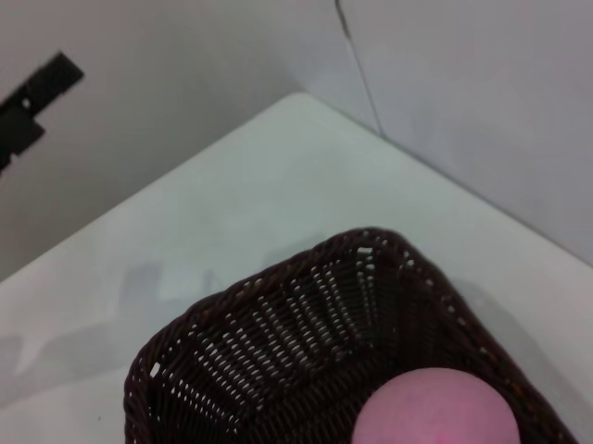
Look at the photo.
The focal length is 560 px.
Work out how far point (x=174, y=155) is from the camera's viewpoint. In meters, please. 1.102 m
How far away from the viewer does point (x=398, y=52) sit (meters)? 0.570 m
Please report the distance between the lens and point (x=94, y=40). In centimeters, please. 91.0 cm
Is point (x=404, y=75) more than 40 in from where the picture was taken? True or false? False
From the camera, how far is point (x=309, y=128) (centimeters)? 86.6 cm
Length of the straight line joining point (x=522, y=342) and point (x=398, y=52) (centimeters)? 30.4 cm
